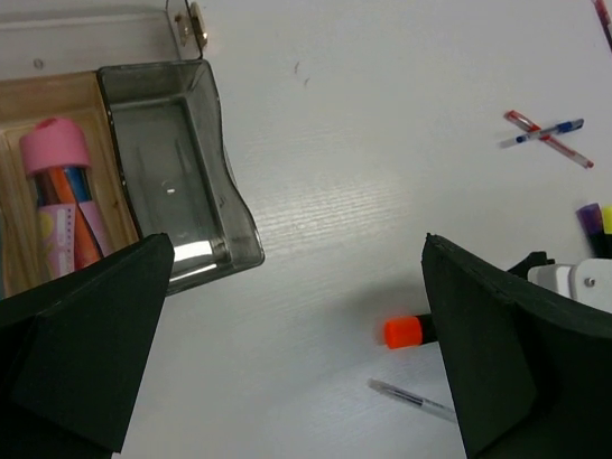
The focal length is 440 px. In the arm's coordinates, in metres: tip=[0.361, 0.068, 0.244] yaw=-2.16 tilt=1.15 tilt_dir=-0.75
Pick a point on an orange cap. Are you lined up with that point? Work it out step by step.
Orange cap: pixel (401, 330)
Spot straight below the gripper: (219, 276)
Gap right in the picture ~ 0.178 m
Gap up in the picture ~ -0.045 m
Picture right, in the arm's axes = (cos(yaw), sin(yaw)) = (cos(-2.16), sin(-2.16)) = (-0.556, -0.831)
Picture up, in the arm's axes = (-sin(yaw), cos(yaw)) = (0.831, -0.556)
Move = gap right * picture right + gap up * picture up = 0.178 * (-0.556, -0.831) + (-0.045) * (0.831, -0.556) = (-0.136, -0.123) m
Target = tip + move = (0.361, 0.068) + (-0.136, -0.123) = (0.225, -0.055) m
Distance to move = sqrt((-0.136)**2 + (-0.123)**2) = 0.183 m
Lined up (within 0.02 m)? 0.183 >= 0.02, so no
